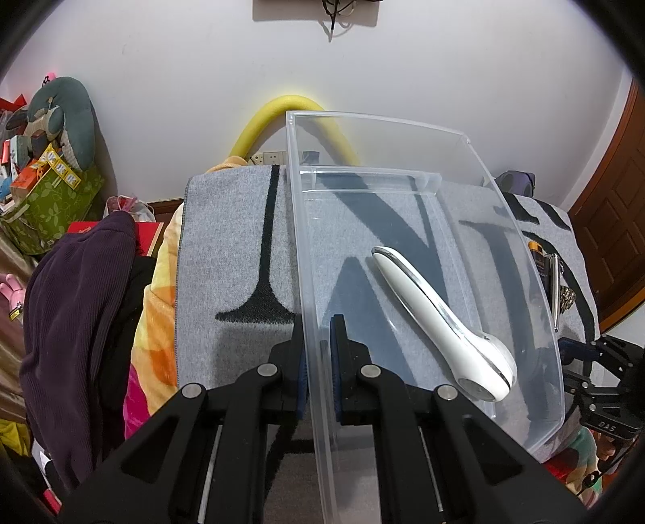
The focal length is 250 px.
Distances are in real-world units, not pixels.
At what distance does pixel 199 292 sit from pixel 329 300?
0.10 metres

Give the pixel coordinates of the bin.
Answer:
(306, 241)

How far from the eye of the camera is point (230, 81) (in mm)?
688

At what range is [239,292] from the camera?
17.0 centimetres

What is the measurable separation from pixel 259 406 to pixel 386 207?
0.659ft

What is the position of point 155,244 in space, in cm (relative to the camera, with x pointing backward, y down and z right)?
(-33.3, -2.5, -27.0)

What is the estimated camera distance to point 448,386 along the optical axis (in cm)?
6.5

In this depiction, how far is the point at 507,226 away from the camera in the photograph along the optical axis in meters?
0.15

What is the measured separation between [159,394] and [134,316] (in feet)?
0.34

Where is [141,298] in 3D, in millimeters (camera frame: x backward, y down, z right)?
(-260, 50, -238)

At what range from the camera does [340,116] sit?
16.2cm

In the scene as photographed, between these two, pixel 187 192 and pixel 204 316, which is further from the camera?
pixel 187 192

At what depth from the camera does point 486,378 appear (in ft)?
0.39

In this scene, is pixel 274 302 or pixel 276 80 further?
pixel 276 80

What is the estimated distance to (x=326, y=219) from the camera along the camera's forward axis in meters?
0.21

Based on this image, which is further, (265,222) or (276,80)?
(276,80)

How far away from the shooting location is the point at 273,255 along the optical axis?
0.611 feet

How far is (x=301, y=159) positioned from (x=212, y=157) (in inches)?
38.08
